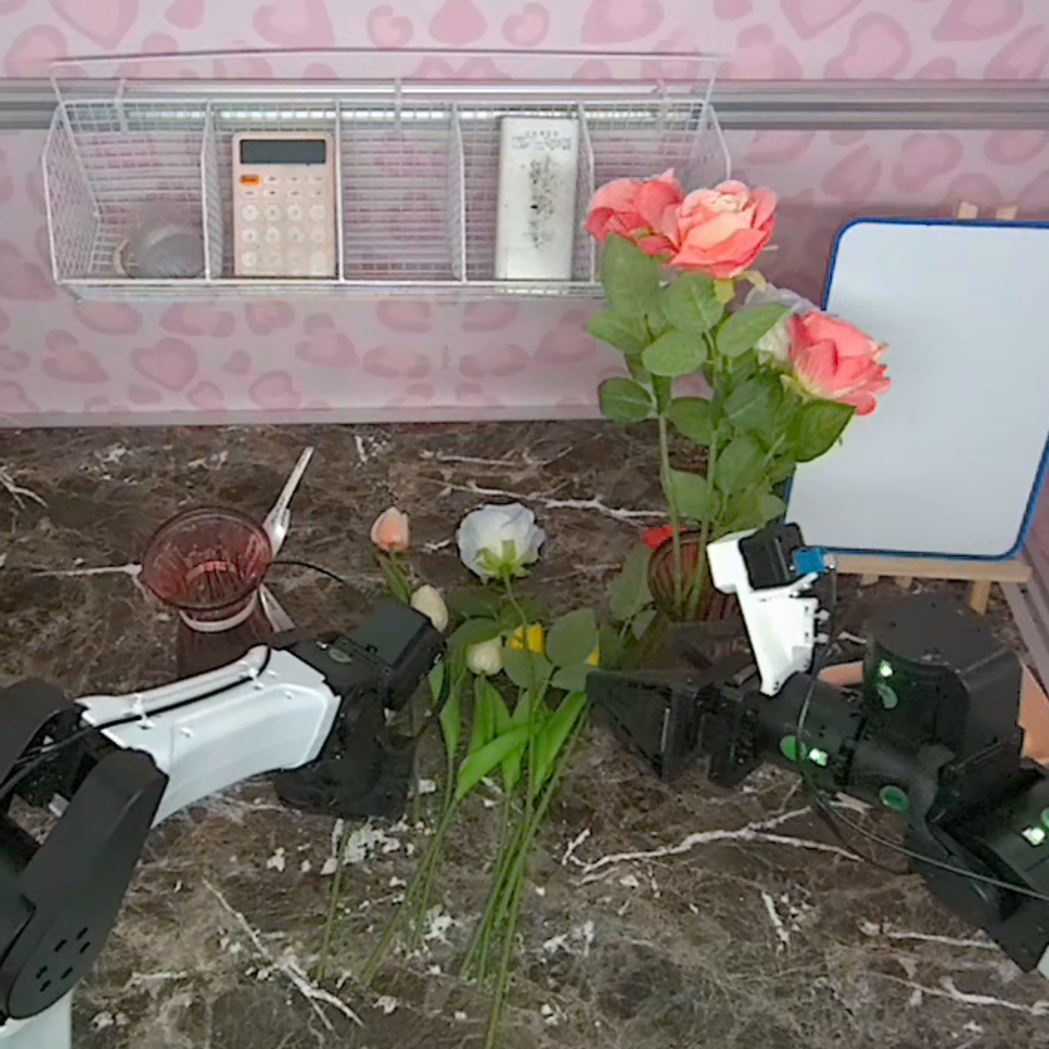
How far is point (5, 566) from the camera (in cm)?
111.1
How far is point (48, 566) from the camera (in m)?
1.112
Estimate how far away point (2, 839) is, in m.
0.520
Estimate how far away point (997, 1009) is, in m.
0.836
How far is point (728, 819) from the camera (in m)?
0.934
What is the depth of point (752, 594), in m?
0.640
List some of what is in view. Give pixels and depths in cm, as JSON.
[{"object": "pink calculator", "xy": [283, 183], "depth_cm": 95.5}, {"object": "blue framed whiteboard", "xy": [982, 329], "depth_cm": 90.3}, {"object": "white remote control", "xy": [537, 177], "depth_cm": 93.8}, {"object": "round metal tin", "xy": [162, 252], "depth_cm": 95.0}]
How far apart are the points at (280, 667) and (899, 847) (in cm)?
57.7
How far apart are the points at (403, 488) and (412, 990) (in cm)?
50.5
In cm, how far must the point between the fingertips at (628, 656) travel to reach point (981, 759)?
22.2
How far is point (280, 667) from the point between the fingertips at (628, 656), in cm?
22.9
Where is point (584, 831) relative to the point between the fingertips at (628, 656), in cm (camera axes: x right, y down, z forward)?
0.6, 17.1, 19.9
